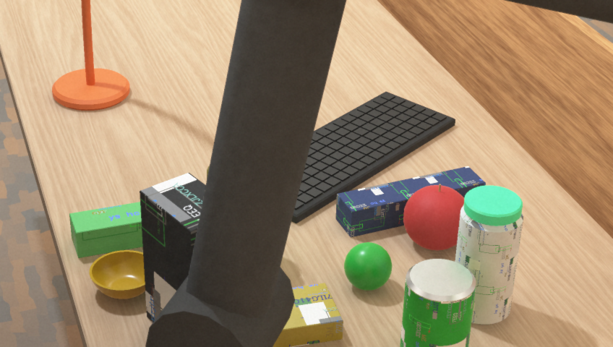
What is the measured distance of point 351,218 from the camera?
1.491m

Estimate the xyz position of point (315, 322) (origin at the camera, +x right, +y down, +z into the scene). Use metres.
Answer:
(0.010, 0.165, 1.314)

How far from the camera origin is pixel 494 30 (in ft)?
6.443

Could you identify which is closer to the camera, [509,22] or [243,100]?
[243,100]

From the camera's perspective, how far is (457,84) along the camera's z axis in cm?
188.1

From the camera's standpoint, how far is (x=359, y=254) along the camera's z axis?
54.52 inches

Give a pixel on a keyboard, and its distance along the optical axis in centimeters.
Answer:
[363,147], 166.9 centimeters

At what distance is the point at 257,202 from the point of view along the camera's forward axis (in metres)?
1.020

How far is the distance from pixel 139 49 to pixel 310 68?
1055 millimetres

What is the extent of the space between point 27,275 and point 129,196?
36.97 inches

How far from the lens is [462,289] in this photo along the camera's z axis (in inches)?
48.63

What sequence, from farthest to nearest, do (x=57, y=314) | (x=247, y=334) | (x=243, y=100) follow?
(x=57, y=314) > (x=247, y=334) > (x=243, y=100)

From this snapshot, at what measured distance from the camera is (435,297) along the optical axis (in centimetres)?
122.5

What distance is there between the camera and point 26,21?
2048 mm

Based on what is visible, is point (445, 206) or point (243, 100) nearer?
point (243, 100)

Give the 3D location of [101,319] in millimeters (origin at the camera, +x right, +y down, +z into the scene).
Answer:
(-233, 167, 1353)

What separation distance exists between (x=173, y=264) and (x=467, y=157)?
0.575 metres

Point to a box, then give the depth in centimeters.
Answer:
[311,318], 132.1 centimeters

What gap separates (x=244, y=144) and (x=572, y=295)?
586 millimetres
